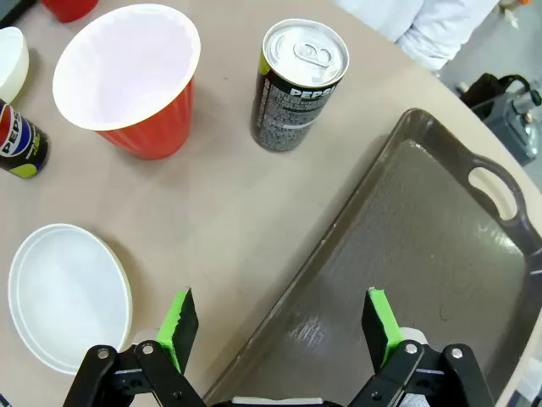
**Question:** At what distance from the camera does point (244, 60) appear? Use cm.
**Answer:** 27.9 cm

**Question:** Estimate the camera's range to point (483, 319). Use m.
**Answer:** 0.264 m

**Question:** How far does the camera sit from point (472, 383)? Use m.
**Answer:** 0.069 m

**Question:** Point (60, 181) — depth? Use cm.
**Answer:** 23.6 cm

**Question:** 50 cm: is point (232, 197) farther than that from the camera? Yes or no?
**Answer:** no

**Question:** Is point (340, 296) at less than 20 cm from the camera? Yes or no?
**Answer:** no

